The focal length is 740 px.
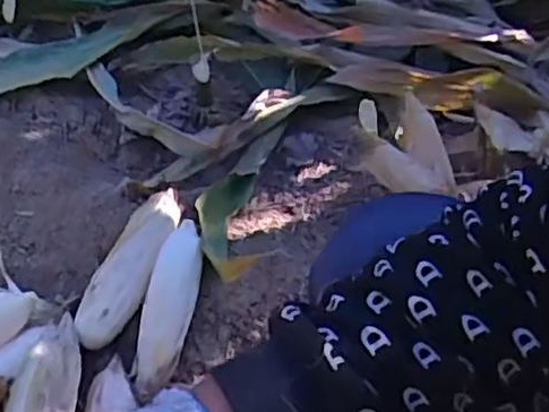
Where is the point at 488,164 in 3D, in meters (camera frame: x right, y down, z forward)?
(0.320, -0.062, 1.089)

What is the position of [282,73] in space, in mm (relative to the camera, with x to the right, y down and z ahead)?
(15, -250, 1385)

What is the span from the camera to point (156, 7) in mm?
1494

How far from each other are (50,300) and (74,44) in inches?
24.14

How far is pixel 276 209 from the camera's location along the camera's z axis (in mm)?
1139

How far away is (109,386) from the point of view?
2.977 ft

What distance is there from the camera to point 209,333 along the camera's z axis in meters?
0.97

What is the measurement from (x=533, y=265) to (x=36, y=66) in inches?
49.79

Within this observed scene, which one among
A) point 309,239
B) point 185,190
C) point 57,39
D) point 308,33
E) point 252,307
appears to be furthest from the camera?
point 57,39

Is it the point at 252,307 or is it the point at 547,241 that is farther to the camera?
the point at 252,307

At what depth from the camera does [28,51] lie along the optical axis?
1460mm

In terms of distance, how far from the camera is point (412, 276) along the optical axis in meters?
0.36

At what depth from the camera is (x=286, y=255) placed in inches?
40.02

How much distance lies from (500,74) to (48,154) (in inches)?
30.20

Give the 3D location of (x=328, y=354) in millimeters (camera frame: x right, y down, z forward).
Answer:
(24, 67, 329)

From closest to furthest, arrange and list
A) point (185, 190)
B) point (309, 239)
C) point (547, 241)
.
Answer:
1. point (547, 241)
2. point (309, 239)
3. point (185, 190)

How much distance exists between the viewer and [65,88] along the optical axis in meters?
1.41

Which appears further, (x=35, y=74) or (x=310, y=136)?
(x=35, y=74)

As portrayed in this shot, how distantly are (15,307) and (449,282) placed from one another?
768 mm

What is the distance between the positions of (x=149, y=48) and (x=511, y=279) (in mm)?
1196

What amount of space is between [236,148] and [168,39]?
1.078 feet

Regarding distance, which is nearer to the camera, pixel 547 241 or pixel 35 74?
pixel 547 241

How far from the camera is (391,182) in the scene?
1.05m
